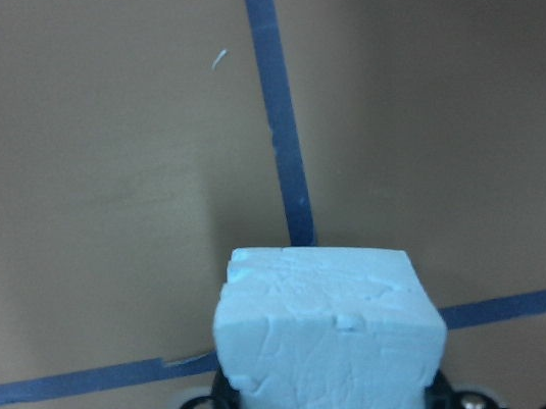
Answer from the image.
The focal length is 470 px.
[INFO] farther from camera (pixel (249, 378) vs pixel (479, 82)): Pixel (479, 82).
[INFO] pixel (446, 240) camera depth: 7.2 inches.
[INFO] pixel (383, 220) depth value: 7.1 inches.
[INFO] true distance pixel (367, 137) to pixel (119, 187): 3.7 inches.
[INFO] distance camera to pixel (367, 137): 6.9 inches.
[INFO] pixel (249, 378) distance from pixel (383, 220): 3.3 inches.
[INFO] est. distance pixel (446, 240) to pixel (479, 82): 2.4 inches.
